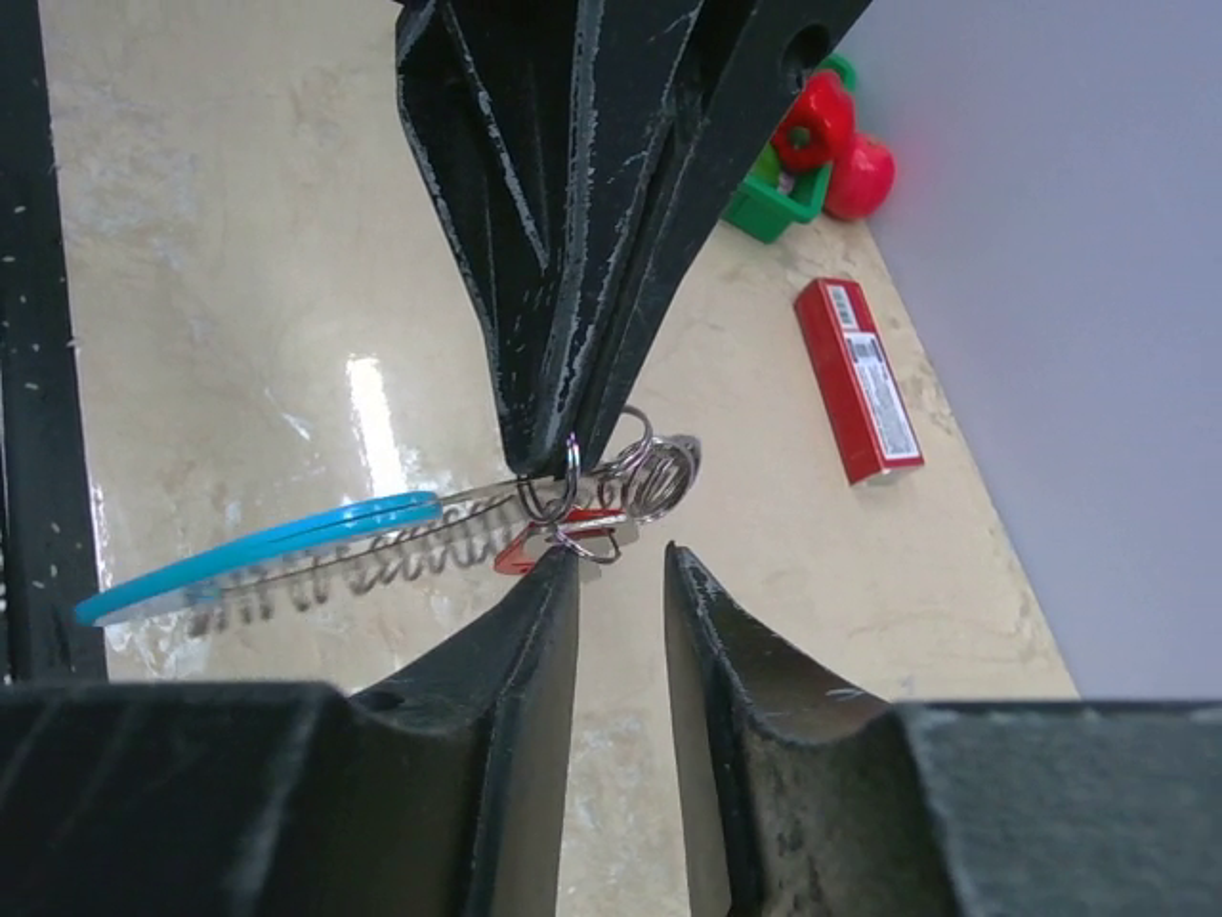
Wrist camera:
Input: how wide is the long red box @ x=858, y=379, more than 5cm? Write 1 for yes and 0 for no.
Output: 1
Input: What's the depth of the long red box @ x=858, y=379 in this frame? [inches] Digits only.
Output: 25.3
